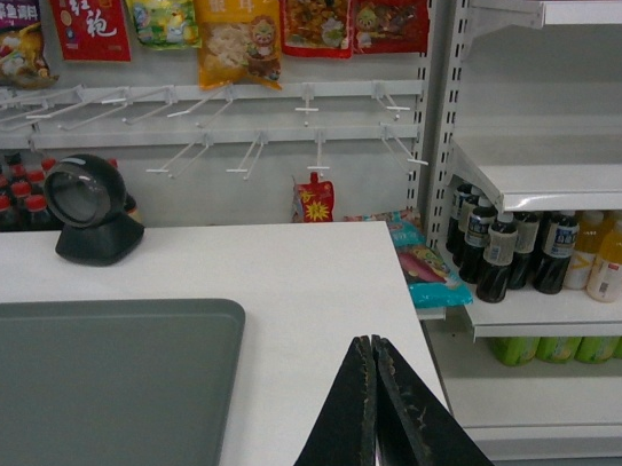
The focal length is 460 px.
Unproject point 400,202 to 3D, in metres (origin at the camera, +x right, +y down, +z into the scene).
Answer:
(0.225, -0.078, 1.157)

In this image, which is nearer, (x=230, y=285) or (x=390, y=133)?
(x=230, y=285)

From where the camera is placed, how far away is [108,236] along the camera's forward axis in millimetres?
595

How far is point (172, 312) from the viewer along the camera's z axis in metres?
0.50

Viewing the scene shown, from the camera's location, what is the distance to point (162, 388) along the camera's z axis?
40.9cm

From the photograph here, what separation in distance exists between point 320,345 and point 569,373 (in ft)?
3.06

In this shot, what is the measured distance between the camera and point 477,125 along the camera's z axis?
106.3cm

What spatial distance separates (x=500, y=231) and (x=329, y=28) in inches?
21.07

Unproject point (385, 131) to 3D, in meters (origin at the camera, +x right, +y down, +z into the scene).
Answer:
(0.171, -0.234, 1.060)

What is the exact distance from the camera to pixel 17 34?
35.52 inches

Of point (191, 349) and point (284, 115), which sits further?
point (284, 115)

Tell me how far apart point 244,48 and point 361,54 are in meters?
0.24

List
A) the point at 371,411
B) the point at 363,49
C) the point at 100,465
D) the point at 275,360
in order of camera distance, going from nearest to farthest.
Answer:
1. the point at 371,411
2. the point at 100,465
3. the point at 275,360
4. the point at 363,49

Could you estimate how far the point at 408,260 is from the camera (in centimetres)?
96.3

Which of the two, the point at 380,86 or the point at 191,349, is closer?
the point at 191,349

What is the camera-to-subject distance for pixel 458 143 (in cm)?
103.6

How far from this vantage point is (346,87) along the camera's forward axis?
3.317 feet

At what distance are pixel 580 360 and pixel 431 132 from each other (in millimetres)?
699

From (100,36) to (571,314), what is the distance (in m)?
1.11

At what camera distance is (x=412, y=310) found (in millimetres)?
506

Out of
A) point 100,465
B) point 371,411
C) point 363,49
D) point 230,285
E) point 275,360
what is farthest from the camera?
point 363,49

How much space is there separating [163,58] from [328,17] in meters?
0.35

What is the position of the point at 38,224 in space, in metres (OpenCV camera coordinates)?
(-0.500, -0.014, 0.858)
